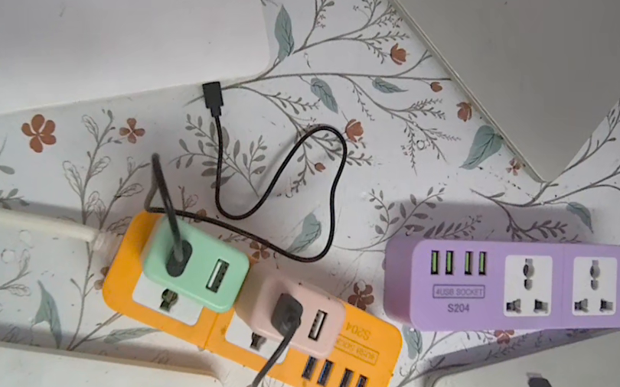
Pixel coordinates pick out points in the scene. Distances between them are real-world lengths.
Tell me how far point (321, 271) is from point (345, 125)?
8.0cm

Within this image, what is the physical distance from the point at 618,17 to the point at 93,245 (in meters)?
0.34

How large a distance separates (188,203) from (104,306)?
65 millimetres

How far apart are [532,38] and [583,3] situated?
0.04 meters

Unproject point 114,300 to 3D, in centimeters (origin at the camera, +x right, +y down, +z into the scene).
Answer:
(-9.2, 4.7, 23.4)

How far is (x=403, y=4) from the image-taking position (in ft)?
0.98

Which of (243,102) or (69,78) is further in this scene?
(243,102)

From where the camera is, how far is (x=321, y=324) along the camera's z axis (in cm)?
21.9

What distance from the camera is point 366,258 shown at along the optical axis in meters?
0.30

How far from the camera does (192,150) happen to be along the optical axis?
273 mm

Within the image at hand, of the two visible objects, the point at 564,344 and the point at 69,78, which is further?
the point at 564,344

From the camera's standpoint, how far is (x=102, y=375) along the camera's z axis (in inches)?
9.67

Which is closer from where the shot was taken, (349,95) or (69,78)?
(69,78)

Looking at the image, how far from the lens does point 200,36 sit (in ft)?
0.86

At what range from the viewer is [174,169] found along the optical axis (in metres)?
0.27

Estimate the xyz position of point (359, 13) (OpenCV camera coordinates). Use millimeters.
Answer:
(27, -97, 304)

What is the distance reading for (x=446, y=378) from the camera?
30.1 cm

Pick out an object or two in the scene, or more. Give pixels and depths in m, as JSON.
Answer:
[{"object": "tabletop", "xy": [383, 97], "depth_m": 0.307}, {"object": "pink charger", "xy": [319, 309], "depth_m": 0.216}, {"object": "orange power strip", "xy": [117, 284], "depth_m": 0.234}, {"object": "green charger", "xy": [197, 269], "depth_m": 0.204}]
